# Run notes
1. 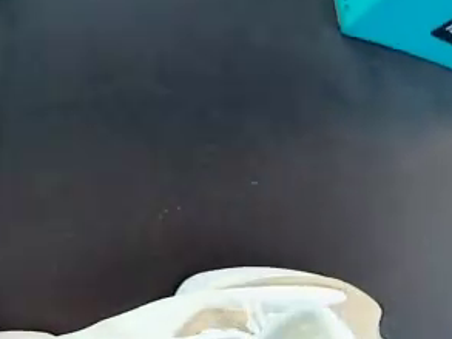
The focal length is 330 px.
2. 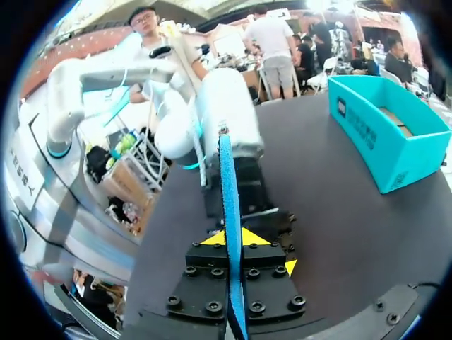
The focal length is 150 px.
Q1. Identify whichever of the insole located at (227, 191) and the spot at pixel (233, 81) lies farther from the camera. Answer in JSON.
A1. {"answer": "spot at pixel (233, 81)"}

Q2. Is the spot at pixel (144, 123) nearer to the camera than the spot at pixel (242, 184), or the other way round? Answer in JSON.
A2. {"answer": "spot at pixel (242, 184)"}

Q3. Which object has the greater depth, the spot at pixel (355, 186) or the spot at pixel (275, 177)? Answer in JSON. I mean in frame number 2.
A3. {"answer": "spot at pixel (275, 177)"}

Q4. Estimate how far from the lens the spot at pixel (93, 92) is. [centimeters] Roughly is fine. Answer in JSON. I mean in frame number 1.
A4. {"answer_cm": 22}

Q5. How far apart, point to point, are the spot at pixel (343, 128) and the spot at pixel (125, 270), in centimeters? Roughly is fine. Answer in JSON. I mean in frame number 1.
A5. {"answer_cm": 20}

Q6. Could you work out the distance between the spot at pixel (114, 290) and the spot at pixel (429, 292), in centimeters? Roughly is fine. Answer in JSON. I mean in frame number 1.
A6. {"answer_cm": 26}

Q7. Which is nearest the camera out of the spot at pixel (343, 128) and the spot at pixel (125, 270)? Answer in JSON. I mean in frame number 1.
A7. {"answer": "spot at pixel (125, 270)"}

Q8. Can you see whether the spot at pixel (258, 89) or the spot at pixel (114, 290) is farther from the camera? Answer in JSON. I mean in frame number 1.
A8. {"answer": "spot at pixel (258, 89)"}

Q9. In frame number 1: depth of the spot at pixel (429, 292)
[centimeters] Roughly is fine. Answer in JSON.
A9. {"answer_cm": 23}

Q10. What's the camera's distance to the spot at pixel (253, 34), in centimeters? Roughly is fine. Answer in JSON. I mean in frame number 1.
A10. {"answer_cm": 26}

